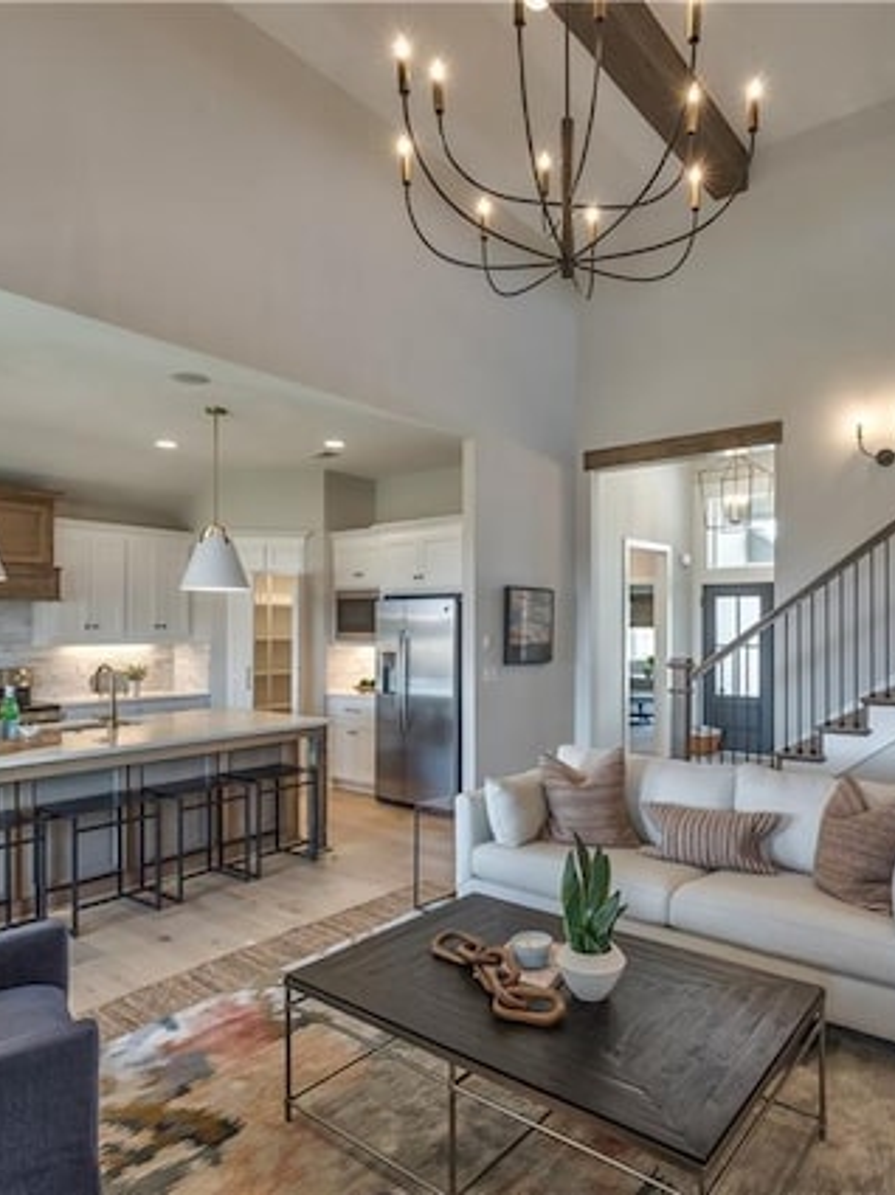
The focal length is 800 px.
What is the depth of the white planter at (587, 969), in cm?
223.4
